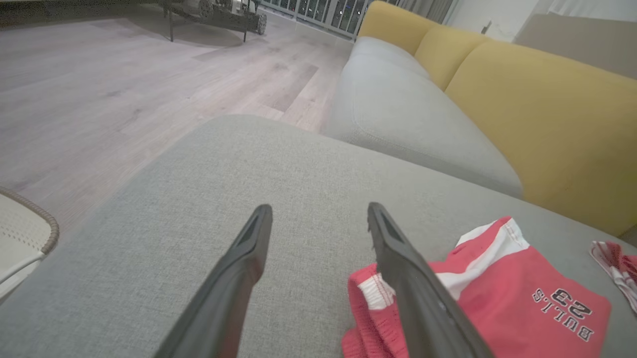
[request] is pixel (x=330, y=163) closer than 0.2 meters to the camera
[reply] No.
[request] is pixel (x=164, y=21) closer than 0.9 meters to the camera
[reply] No.
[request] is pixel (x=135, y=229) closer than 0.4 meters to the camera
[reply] Yes.
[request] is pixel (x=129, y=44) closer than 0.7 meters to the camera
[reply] No.
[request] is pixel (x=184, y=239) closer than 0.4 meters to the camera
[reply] Yes.
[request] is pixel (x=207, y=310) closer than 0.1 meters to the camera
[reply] Yes.
